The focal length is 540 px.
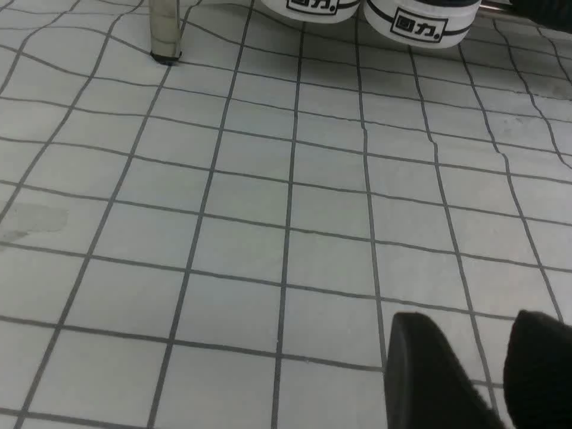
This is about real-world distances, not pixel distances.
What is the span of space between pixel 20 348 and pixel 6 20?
288 mm

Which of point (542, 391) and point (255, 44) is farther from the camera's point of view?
point (255, 44)

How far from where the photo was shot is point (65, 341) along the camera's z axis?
0.22m

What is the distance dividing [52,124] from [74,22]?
0.390ft

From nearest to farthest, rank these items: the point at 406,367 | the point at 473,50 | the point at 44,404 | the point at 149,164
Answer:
the point at 406,367
the point at 44,404
the point at 149,164
the point at 473,50

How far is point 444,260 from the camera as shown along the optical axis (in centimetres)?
29.7

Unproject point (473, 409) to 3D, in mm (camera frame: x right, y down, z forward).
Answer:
(30, 31, 87)

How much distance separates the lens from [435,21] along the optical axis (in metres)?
0.32

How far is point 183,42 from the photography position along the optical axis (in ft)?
1.35

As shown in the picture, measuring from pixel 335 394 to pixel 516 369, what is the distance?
127 millimetres

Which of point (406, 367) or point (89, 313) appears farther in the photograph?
point (89, 313)

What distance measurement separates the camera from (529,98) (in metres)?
0.45

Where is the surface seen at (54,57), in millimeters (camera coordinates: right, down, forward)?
(-160, -109, 370)

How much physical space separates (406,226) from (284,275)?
8.4 centimetres

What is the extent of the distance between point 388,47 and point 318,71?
8.7cm

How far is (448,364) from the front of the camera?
9.6 cm

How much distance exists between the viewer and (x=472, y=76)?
0.46 meters

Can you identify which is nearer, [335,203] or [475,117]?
[335,203]

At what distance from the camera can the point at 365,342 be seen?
0.25 metres

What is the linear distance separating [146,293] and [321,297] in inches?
3.32

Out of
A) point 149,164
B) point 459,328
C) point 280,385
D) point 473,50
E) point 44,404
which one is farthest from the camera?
point 473,50

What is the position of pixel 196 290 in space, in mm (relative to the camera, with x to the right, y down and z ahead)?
(-43, 36, 255)

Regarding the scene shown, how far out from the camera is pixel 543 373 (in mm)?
104
